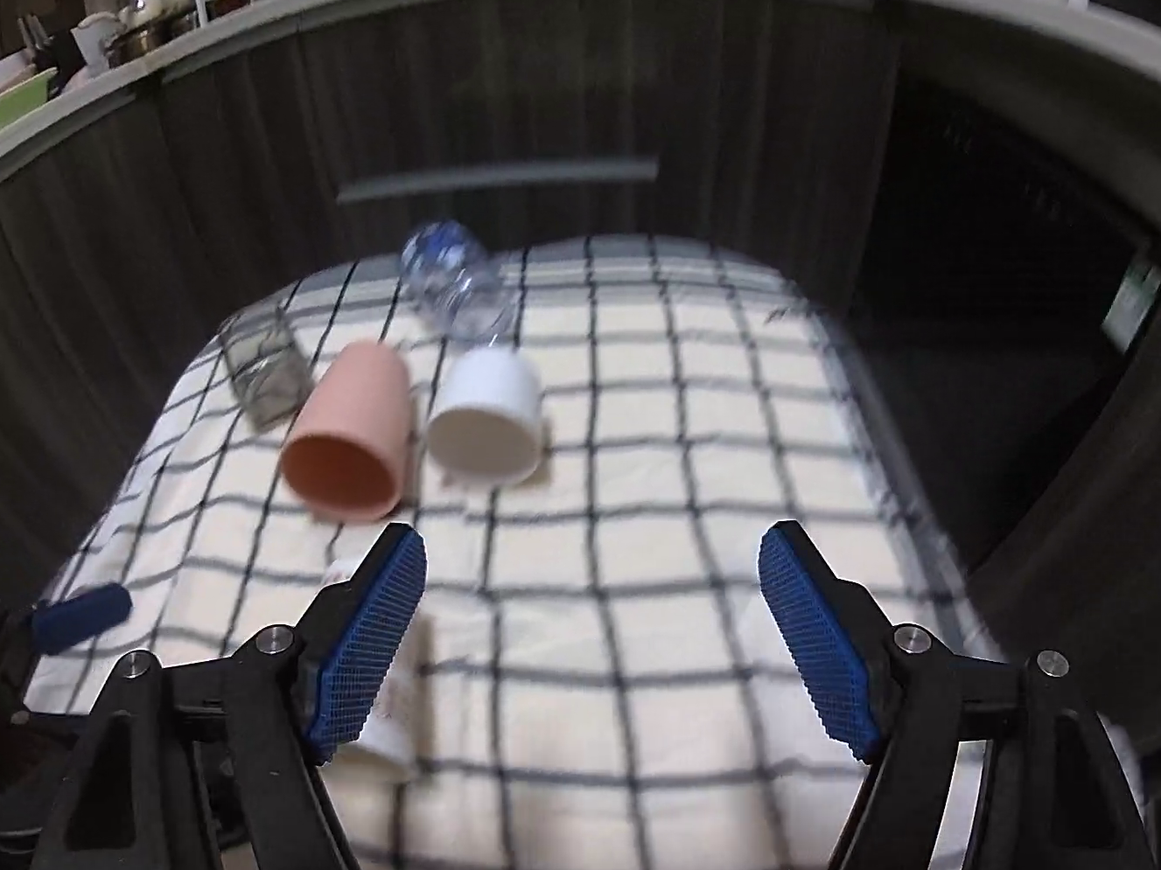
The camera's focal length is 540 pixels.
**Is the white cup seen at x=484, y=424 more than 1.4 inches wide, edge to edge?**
Yes

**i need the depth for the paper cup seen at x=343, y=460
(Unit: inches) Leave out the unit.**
12.0

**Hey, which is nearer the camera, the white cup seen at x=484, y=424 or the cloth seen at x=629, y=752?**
cloth

